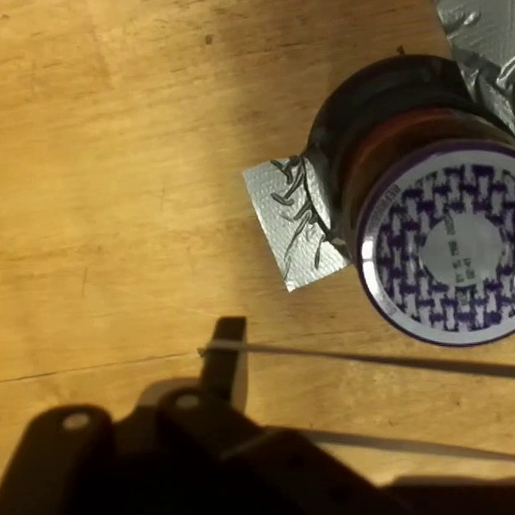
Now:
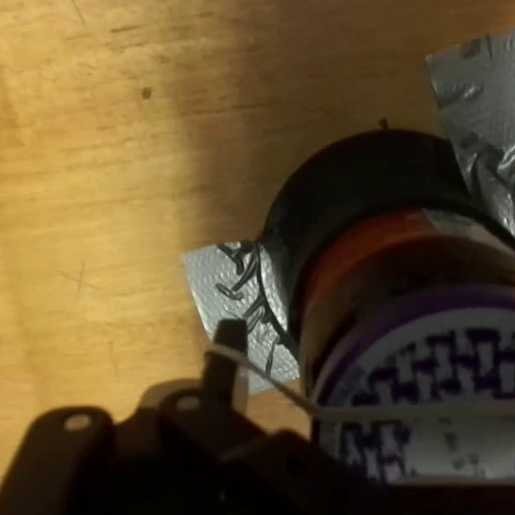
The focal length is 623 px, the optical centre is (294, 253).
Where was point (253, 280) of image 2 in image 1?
[301, 187]
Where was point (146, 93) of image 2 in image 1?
[208, 39]
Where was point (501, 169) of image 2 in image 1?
[500, 81]
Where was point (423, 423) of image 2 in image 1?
[435, 233]
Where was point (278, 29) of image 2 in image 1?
out of view
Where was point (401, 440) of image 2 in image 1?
[419, 243]
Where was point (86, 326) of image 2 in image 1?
[168, 235]
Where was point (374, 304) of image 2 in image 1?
[390, 159]
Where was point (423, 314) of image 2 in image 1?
[424, 156]
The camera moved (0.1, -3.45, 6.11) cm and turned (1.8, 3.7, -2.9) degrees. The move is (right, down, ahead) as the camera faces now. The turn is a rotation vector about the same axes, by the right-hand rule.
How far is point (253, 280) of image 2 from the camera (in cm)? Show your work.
Same point in image 1: (301, 187)
Lens distortion: small
Corrected for the turn = (301, 187) rotated by (-1.8, -3.7, 2.9) degrees = (264, 206)
Shift in y = 206 - 280 = -74 px
Pixels from centre = 206 - 253 = -47 px
Depth = (focal length * move down - pixels from centre * move ahead) / shift = (623 * (-3.45) - (-47) * 6.11) / (-74) = (-2149.35 - (-287.17)) / (-74) = -1862.18 / (-74) = 25.2 cm
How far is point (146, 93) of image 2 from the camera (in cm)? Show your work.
Same point in image 1: (208, 39)
Lens distortion: small
Corrected for the turn = (208, 39) rotated by (-1.8, -3.7, 2.9) degrees = (178, 53)
Shift in y = 53 - 93 = -40 px
Pixels from centre = 53 - 253 = -200 px
Depth = (focal length * move down - pixels from centre * move ahead) / shift = (623 * (-3.45) - (-200) * 6.11) / (-40) = (-2149.35 - (-1222)) / (-40) = -927.35 / (-40) = 23.2 cm
